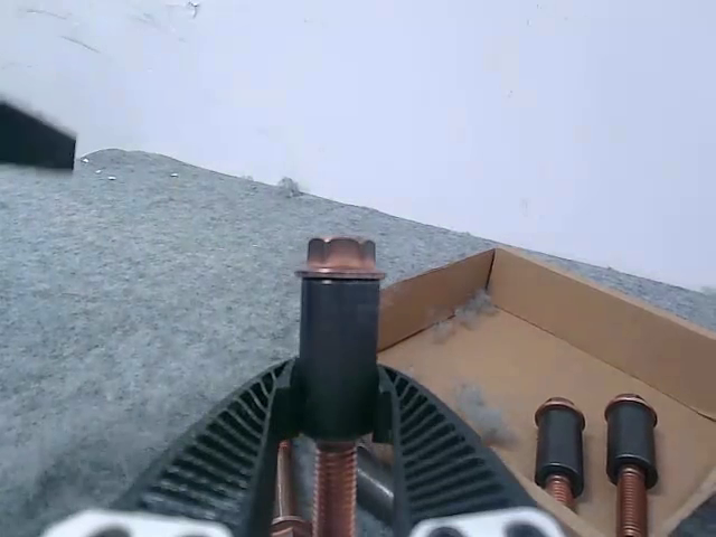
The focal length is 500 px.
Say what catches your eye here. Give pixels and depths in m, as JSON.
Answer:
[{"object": "shank", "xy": [333, 487], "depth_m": 0.118}, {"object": "sleeved bolt", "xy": [338, 337], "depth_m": 0.112}]

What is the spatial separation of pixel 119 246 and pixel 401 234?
235mm

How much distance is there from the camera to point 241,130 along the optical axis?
562 mm

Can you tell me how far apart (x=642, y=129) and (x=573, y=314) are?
16.6 cm

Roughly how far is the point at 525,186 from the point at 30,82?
2.328 ft

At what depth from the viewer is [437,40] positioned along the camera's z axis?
42.2 centimetres

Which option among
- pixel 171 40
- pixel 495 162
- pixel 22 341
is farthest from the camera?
pixel 171 40

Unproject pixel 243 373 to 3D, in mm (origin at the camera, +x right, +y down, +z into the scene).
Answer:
(-67, 55, 269)

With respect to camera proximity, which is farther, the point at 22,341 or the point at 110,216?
the point at 110,216

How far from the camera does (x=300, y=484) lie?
20.7 centimetres

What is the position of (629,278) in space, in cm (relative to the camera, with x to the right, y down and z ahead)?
(21.0, 0.7, 40.9)

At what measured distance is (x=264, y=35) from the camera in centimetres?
50.2

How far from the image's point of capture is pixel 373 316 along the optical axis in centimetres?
11.5

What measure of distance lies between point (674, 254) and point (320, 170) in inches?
13.02

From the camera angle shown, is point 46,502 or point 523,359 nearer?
point 46,502

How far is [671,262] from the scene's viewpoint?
395 millimetres

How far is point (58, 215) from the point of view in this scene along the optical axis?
445 millimetres

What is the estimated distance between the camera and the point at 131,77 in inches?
24.28
